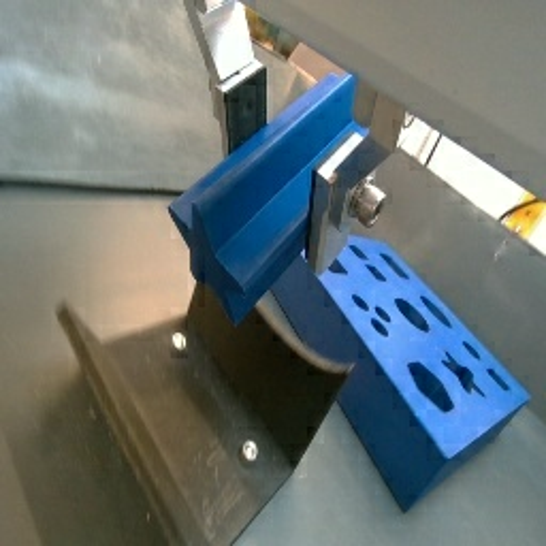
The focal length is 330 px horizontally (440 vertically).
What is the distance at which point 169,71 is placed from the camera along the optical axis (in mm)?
413

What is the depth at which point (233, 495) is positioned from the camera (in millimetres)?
183

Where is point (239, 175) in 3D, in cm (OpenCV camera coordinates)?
(-1.0, -2.7, 12.4)

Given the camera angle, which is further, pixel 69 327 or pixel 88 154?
pixel 88 154

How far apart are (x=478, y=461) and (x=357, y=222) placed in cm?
36.3

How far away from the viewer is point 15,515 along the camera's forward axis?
141 mm

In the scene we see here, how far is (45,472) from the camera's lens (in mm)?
156

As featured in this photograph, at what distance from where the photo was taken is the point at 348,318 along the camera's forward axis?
28.5cm

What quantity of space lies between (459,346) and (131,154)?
1.289ft

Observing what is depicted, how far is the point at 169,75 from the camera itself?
0.412 meters

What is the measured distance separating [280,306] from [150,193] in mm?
177

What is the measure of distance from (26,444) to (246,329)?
12.7 cm

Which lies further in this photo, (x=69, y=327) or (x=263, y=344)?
(x=263, y=344)

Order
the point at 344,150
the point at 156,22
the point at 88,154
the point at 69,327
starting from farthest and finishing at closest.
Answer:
the point at 156,22 → the point at 88,154 → the point at 69,327 → the point at 344,150

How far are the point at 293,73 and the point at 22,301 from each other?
0.576 m

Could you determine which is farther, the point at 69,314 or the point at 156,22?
the point at 156,22

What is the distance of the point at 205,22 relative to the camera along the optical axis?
0.383 feet

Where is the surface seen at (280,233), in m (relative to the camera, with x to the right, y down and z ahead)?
(0.005, -0.011, 0.127)

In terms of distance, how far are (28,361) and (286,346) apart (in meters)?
0.149

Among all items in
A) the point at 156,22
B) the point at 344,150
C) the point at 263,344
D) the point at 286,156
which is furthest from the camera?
the point at 156,22

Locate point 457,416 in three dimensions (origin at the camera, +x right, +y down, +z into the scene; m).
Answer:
(0.151, 0.086, 0.261)

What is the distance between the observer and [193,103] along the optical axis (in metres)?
0.438

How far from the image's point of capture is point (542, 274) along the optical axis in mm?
475
